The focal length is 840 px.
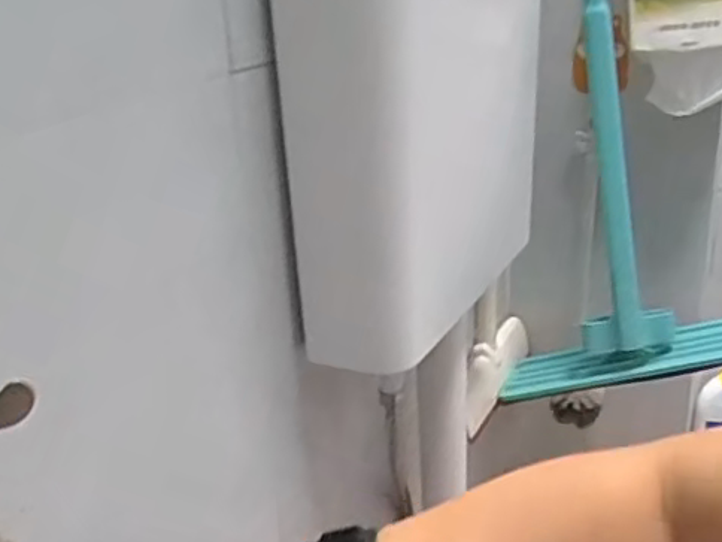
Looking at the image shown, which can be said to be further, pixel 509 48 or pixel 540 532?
pixel 509 48

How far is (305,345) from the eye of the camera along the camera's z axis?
0.703 metres

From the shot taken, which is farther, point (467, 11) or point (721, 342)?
point (721, 342)

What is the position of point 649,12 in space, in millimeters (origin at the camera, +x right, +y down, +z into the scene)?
(329, -295, 921)

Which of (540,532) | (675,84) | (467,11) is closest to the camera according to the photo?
(540,532)

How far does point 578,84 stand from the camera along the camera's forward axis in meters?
1.066

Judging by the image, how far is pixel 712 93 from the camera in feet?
3.003

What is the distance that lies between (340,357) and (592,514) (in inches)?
14.65

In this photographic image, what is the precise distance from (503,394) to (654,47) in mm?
463

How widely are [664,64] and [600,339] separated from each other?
35.8cm

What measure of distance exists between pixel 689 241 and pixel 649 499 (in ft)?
3.346

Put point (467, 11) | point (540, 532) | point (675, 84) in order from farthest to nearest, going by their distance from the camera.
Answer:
point (675, 84), point (467, 11), point (540, 532)

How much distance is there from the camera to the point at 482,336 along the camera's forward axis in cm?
111.7

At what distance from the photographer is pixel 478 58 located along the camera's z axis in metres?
0.875

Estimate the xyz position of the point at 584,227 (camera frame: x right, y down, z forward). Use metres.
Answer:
(0.315, -0.061, 1.149)

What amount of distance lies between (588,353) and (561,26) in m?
0.418

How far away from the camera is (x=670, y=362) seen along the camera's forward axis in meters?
0.977

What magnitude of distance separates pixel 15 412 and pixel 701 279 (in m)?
1.173

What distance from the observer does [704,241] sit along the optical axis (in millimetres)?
1278

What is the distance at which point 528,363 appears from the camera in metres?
1.117

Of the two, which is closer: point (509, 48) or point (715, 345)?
point (509, 48)

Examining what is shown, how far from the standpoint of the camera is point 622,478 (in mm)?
354

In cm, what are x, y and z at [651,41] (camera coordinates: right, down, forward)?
(33.3, -26.4, 92.5)
